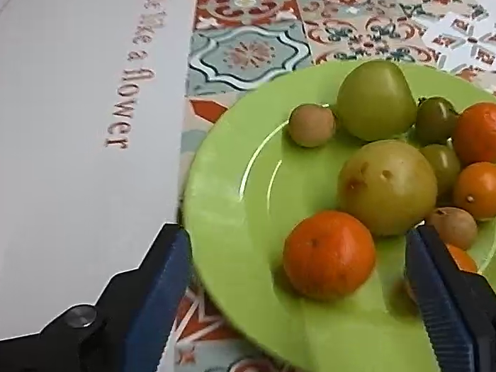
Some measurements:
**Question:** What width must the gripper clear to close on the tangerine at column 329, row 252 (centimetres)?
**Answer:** About 4.2 cm.

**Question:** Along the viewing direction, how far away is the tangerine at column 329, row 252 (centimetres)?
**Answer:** About 18.0 cm.

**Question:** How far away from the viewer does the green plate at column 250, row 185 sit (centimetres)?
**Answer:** About 23.8 cm.

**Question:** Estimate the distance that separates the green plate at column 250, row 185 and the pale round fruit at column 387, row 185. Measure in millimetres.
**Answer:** About 80 mm.

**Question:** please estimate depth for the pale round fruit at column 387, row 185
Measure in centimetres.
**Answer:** About 19.5 cm.

